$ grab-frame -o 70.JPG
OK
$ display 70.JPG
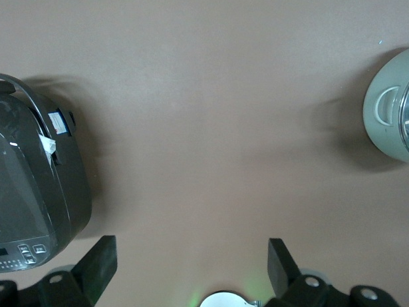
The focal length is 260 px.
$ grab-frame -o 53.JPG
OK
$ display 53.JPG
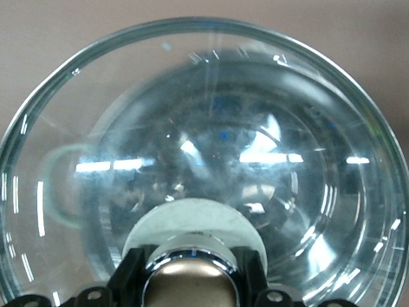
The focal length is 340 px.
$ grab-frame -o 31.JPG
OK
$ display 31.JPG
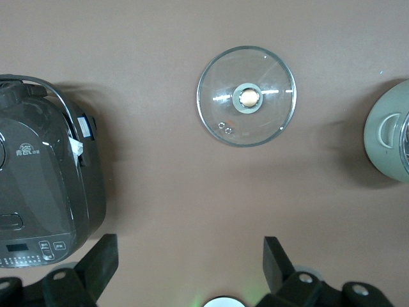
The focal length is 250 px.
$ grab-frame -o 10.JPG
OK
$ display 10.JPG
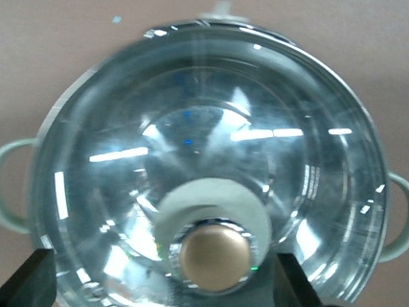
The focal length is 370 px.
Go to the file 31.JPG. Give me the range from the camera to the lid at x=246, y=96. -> 57.1cm
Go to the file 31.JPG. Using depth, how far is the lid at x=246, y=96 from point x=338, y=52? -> 24.8cm
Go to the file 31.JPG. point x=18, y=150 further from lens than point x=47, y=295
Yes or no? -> yes
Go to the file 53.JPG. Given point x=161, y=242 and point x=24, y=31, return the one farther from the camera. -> point x=24, y=31
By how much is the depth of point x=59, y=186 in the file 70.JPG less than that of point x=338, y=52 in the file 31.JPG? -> 8.7cm
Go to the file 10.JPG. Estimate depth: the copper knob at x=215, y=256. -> 19.4cm
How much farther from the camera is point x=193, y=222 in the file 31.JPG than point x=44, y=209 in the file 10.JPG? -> 42.9cm
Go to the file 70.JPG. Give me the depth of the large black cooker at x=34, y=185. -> 45.3cm
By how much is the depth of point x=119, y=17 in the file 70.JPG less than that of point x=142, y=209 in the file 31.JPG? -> 10.4cm
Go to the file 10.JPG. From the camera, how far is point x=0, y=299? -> 11.5cm
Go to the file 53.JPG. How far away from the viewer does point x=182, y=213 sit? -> 16.1cm
